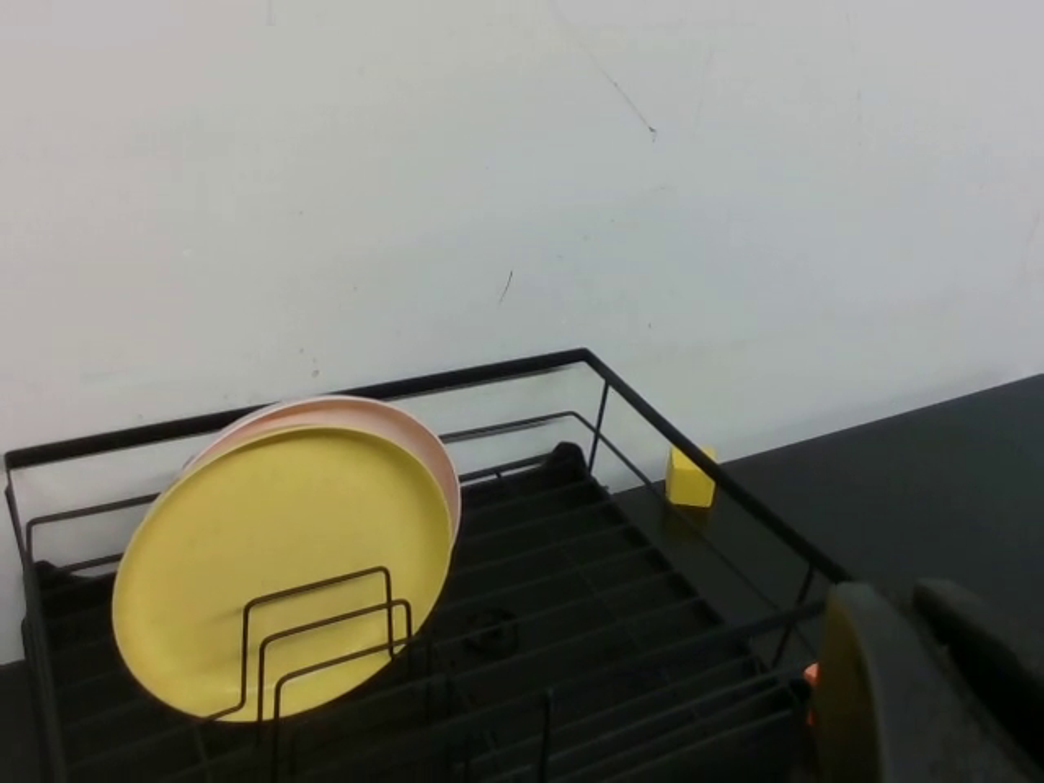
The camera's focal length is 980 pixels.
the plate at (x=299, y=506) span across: 19 centimeters
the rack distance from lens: 67 centimeters
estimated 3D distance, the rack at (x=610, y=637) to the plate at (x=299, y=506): 25 centimeters
